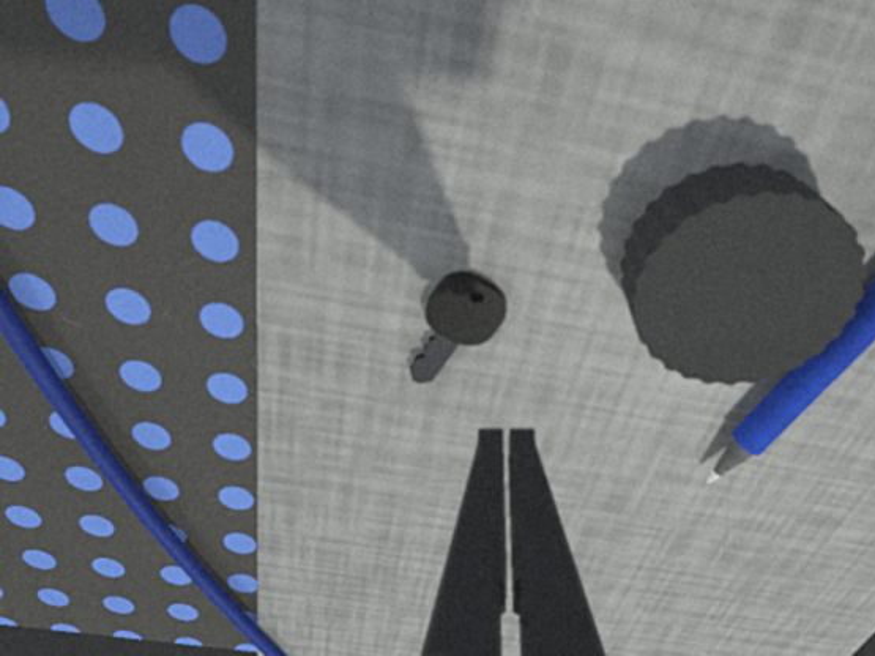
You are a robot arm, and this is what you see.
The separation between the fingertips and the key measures 4.3 cm.
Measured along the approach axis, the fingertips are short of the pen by 3.0 cm.
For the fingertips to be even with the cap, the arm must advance 2.3 cm.
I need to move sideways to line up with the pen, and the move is 9.9 cm to the right.
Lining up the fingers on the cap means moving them 5.7 cm to the right and 3.2 cm up.
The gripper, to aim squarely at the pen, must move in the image up.
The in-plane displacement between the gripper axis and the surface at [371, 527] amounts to 5.0 cm to the left and 9.1 cm down.
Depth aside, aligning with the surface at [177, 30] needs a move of 7.5 cm to the left and 8.4 cm up.
